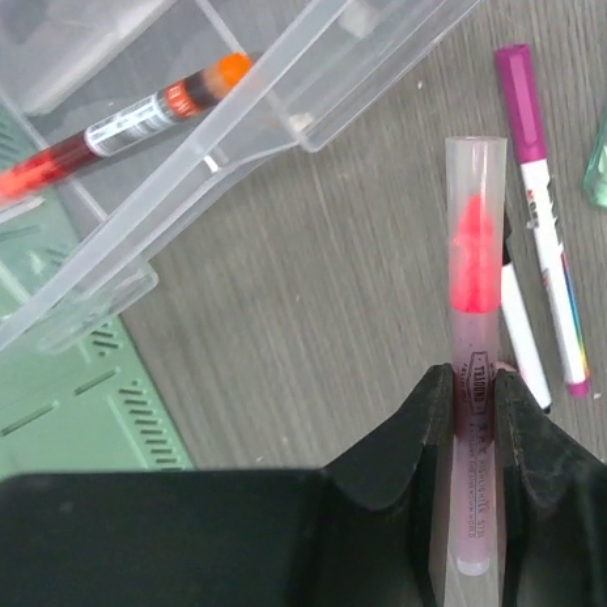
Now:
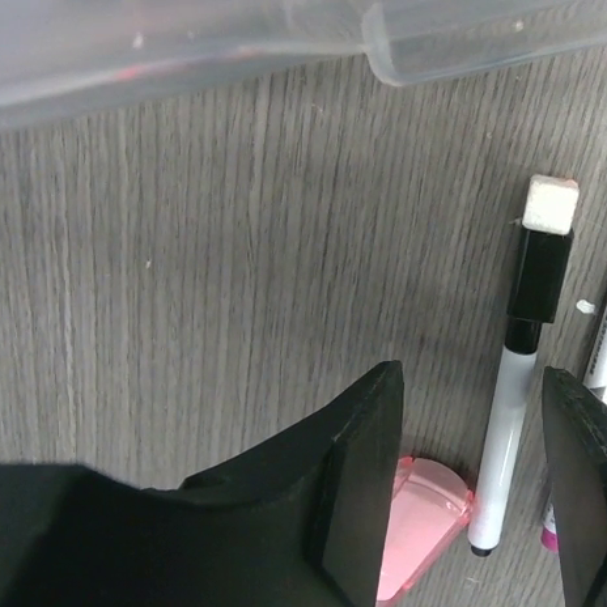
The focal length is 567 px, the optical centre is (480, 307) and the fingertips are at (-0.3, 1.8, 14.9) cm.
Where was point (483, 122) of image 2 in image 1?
[426, 144]
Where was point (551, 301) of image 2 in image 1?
[505, 231]
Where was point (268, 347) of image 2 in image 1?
[372, 322]
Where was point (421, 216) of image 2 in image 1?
[418, 211]
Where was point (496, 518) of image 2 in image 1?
[537, 383]
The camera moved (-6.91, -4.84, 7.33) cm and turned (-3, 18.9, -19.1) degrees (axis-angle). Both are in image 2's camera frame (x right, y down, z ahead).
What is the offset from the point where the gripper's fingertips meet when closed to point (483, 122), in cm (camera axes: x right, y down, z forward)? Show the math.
Same point in image 1: (426, 144)
Lens distortion: small
Without the rotation = (426, 144) rotated by (3, -18.9, 19.1) degrees = (295, 56)
Parallax in x = 295 - 483 = -188 px
Pixels from centre = 295 - 480 = -185 px
Depth = (focal length * move right - pixels from centre * move ahead) / parallax = (567 * (-6.91) - (-185) * 7.33) / (-188) = (-3917.97 - (-1356.05)) / (-188) = -2561.92 / (-188) = 13.6 cm
Right of the camera = (x - centre x) * depth / focal length = (483 - 480) * 13.6 / 567 = 0.1 cm
Down from the camera = (y - centre y) * depth / focal length = (122 - 307) * 13.6 / 567 = -4.4 cm
Offset = (right, down, depth) - fingertips = (0.1, -4.4, 13.6) - (-0.3, 1.8, 14.9) = (0.4, -6.2, -1.3) cm
If I closed now, would that point be between the fingertips? no
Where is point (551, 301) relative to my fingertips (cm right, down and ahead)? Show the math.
Same point in image 1: (505, 231)
Lens distortion: small
Without the rotation = (505, 231) rotated by (3, -18.9, 19.1) degrees = (347, 179)
Parallax in x = 347 - 551 = -204 px
Pixels from centre = 347 - 480 = -133 px
Depth = (focal length * move right - pixels from centre * move ahead) / parallax = (567 * (-6.91) - (-133) * 7.33) / (-204) = (-3917.97 - (-974.89)) / (-204) = -2943.08 / (-204) = 14.4 cm
Right of the camera = (x - centre x) * depth / focal length = (551 - 480) * 14.4 / 567 = 1.8 cm
Down from the camera = (y - centre y) * depth / focal length = (301 - 307) * 14.4 / 567 = -0.2 cm
Offset = (right, down, depth) - fingertips = (1.8, -0.2, 14.4) - (-0.3, 1.8, 14.9) = (2.1, -2.0, -0.5) cm
If I closed now, would that point be between the fingertips? maybe
